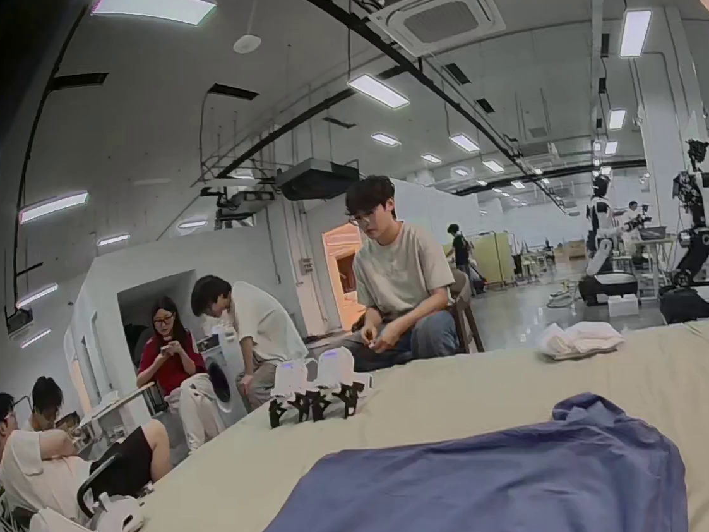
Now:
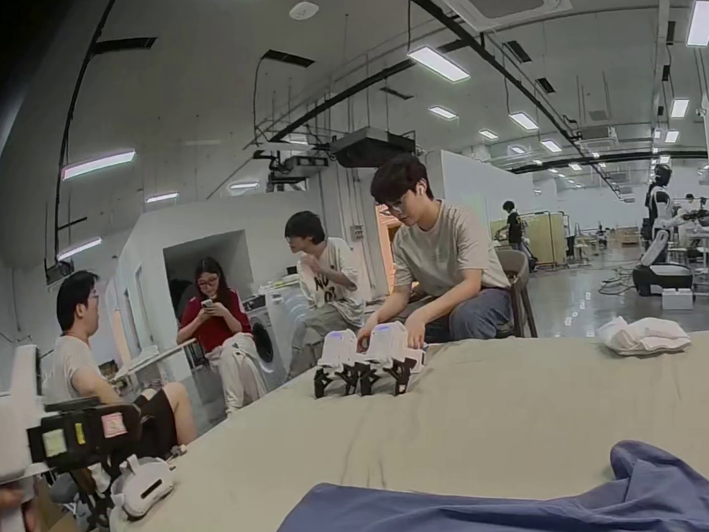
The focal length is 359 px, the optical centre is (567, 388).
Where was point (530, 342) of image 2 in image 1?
[474, 357]
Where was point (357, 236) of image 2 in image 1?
[306, 269]
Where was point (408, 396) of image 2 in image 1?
[357, 418]
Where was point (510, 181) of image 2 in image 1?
[455, 204]
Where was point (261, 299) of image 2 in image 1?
[214, 339]
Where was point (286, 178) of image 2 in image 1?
[234, 214]
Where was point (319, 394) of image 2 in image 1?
[275, 424]
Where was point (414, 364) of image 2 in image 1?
[362, 387]
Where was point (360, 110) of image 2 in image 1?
[304, 142]
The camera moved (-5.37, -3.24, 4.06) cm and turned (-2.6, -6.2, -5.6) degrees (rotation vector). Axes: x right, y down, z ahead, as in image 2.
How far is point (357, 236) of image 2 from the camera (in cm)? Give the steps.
In image 1: (306, 269)
Lens distortion: too large to triangulate
Depth by eye ≈ 656.8 cm
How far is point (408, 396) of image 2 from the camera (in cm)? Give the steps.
In image 1: (357, 418)
Lens distortion: too large to triangulate
Depth by eye ≈ 83.8 cm
